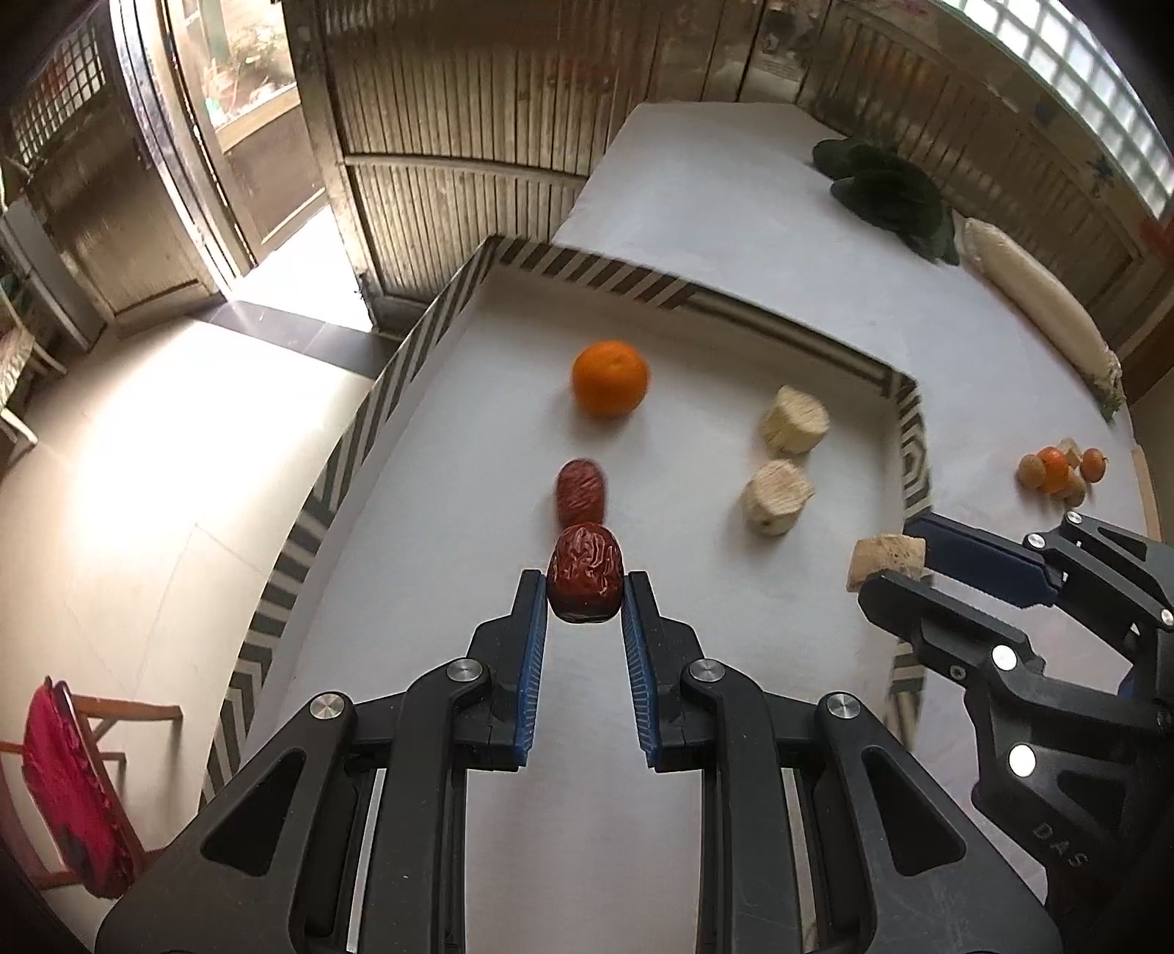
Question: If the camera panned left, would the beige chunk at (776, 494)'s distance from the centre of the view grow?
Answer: yes

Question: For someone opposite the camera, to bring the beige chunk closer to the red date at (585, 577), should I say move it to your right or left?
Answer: right

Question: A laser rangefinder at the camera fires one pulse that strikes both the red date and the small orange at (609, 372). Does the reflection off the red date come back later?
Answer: no

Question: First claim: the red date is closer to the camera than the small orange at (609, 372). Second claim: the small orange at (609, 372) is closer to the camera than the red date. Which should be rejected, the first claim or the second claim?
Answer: the second claim

